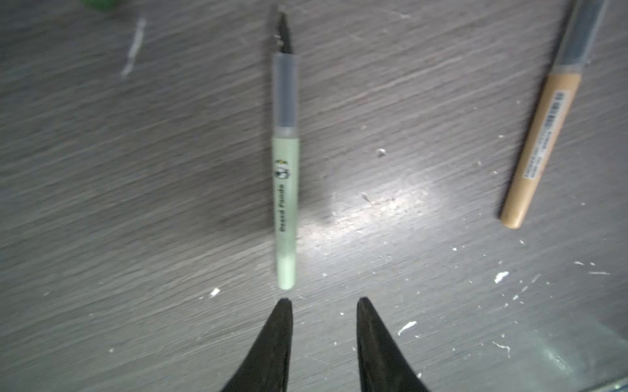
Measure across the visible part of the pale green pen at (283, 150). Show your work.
True size ≈ 1.2 cm
Edge pixels: (272, 150), (299, 150)
Size in the image = 299 − 272 = 27 px
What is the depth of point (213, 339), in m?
0.140
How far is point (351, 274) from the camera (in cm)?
13.8
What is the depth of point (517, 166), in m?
0.127
